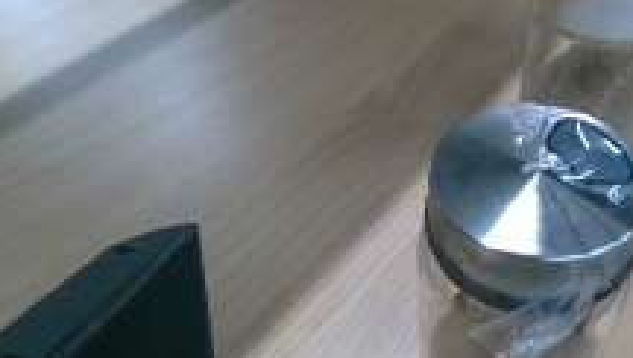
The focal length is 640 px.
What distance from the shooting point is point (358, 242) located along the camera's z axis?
34.8 centimetres

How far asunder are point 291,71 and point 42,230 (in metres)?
0.196

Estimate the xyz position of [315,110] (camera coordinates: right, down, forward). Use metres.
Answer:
(0.001, -0.046, 0.442)

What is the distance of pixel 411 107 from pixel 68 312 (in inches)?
14.84

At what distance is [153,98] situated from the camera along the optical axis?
1.543 feet

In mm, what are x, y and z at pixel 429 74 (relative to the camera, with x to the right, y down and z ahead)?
(82, -75, 459)

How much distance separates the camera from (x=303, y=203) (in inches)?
14.79

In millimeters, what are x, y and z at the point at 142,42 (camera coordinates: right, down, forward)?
(-132, -105, 529)

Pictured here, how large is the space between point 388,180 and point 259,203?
0.076 m

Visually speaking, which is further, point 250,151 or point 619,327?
point 250,151

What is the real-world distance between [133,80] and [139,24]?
0.082 metres

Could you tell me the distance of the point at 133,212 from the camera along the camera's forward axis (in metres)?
0.387

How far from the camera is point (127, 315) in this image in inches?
2.96

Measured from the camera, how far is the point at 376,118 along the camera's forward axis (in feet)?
1.403

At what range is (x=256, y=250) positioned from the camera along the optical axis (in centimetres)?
35.3

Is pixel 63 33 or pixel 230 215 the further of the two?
pixel 63 33

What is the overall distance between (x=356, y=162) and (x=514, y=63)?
15.8 cm

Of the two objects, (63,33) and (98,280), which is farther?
(63,33)

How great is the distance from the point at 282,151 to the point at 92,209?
0.114 metres

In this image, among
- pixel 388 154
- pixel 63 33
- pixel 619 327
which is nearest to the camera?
pixel 619 327

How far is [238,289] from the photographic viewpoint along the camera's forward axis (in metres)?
0.335

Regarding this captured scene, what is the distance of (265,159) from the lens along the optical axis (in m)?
0.408

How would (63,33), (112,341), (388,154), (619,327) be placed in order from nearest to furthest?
(112,341) < (619,327) < (388,154) < (63,33)
